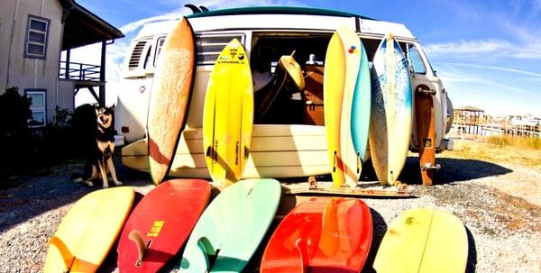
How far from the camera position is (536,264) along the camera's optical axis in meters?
2.80

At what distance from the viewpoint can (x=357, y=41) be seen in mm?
4832

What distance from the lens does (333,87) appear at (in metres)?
4.65

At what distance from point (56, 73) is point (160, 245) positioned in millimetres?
10549

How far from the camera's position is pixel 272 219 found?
3.27 m

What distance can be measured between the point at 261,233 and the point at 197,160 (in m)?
2.06

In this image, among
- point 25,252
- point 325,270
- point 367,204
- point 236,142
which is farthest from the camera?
point 236,142

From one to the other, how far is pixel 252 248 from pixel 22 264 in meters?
2.00

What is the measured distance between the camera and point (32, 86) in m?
10.1

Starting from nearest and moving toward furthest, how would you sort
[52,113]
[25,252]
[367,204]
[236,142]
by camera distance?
[25,252]
[367,204]
[236,142]
[52,113]

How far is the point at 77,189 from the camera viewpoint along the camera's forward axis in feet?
14.8

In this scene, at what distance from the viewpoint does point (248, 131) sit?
177 inches

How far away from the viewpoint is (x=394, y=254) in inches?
109

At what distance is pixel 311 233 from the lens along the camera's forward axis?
2955mm

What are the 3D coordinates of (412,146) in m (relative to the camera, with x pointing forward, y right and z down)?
(4.93, 2.08, 0.14)

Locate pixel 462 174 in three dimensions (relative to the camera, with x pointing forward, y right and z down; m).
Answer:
(5.94, 3.38, 0.67)

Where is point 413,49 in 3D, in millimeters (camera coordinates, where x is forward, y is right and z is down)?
(5340, 2263, -1385)

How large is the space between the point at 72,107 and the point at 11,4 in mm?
3628

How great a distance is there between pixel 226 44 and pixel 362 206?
318 centimetres

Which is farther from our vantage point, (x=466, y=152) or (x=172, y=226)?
(x=466, y=152)

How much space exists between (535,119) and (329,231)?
31.1 m

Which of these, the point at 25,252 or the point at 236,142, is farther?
the point at 236,142

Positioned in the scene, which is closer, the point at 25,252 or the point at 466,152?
the point at 25,252
